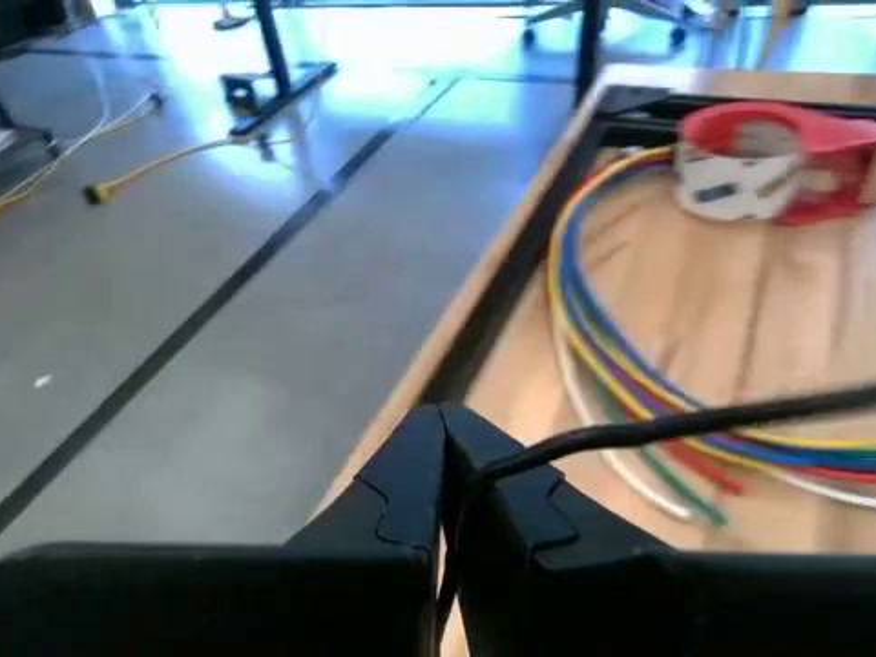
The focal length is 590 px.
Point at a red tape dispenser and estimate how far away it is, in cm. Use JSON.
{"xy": [791, 165], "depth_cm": 40.9}
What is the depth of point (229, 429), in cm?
145.9
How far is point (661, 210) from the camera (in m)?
0.468
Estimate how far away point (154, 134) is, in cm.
280.3
